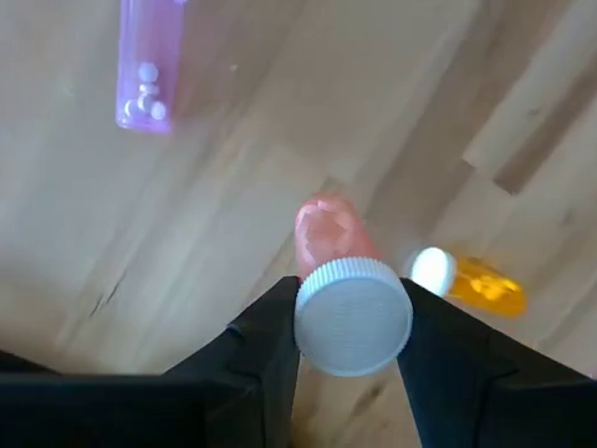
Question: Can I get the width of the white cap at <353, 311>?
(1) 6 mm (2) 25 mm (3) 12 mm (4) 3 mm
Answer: 2

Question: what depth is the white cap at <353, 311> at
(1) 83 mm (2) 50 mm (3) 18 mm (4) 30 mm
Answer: 1

